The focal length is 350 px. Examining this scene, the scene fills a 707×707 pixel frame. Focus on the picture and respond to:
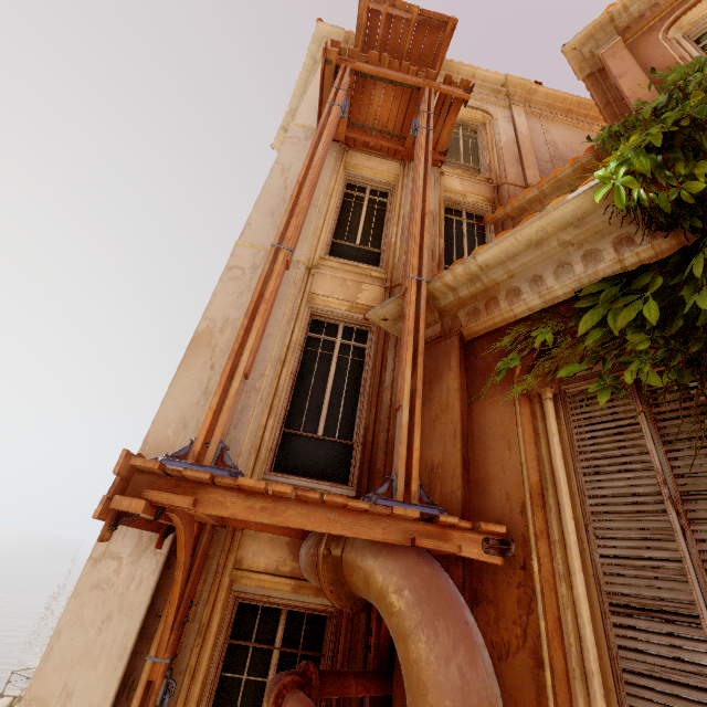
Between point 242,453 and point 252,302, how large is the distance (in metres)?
1.84

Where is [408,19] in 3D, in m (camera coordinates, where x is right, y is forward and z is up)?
(1.31, 8.44, 7.98)

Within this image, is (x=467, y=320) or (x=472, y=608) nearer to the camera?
(x=472, y=608)

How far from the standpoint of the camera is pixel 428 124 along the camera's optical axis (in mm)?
5988

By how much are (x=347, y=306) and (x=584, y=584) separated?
14.6 feet

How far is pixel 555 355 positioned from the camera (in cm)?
316

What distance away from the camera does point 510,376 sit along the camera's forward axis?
11.3 ft

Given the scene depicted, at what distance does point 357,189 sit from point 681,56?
6.16 m

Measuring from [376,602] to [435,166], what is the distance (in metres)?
8.23

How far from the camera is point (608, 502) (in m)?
2.63

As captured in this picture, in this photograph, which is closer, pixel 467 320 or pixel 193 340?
pixel 467 320

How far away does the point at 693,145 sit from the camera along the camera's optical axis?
2.38 m

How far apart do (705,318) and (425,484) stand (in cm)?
247

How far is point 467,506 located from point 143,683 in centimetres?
298

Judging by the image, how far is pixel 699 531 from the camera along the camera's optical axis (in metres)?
2.33

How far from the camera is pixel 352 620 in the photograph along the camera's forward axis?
3662 millimetres

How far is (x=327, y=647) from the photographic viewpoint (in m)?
3.67

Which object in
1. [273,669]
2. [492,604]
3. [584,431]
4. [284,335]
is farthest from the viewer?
[284,335]

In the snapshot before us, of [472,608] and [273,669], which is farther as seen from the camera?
[273,669]

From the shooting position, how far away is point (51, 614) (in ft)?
244

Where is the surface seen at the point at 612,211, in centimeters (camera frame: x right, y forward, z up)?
(208, 283, 114)

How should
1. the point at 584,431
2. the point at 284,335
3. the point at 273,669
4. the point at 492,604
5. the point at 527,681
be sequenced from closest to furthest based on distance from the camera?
1. the point at 527,681
2. the point at 492,604
3. the point at 584,431
4. the point at 273,669
5. the point at 284,335

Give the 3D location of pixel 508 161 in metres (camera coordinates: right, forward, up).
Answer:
(3.80, 8.66, 4.70)
